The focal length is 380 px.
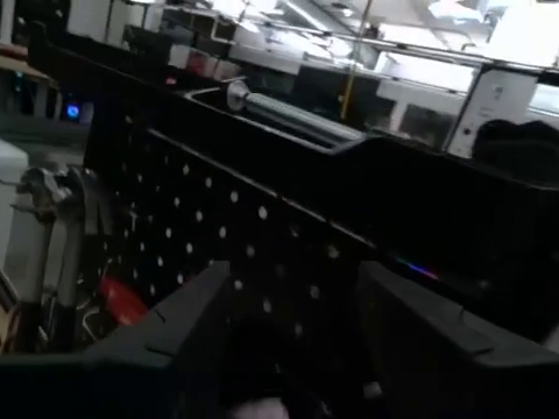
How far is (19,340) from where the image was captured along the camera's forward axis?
375mm

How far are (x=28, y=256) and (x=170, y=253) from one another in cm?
14.3

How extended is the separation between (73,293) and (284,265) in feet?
0.79

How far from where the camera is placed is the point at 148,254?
36.6 centimetres

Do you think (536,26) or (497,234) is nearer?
(497,234)

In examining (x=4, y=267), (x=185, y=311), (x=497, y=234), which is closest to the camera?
(x=185, y=311)

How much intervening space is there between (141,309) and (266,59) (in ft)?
12.54

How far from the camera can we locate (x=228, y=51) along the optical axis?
3.91m

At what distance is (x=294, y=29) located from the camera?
373.1 centimetres

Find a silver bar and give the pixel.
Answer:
[285, 111]

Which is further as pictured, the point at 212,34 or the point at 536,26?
the point at 212,34

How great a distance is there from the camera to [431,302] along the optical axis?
0.266ft

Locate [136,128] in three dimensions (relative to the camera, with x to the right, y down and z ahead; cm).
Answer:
(-14.7, -8.3, 38.2)

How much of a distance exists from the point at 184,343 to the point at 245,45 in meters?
4.17

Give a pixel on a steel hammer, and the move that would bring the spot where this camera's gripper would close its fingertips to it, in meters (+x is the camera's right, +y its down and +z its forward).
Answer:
[66,263], offset (-0.217, 0.035, 0.259)

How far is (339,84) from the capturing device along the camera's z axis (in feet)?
11.27

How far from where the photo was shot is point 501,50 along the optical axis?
327.3 centimetres

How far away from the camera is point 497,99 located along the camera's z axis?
2202 mm

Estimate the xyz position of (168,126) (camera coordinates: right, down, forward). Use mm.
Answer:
(-65, -48, 218)

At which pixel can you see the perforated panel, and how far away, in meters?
(227, 233), 0.316 meters
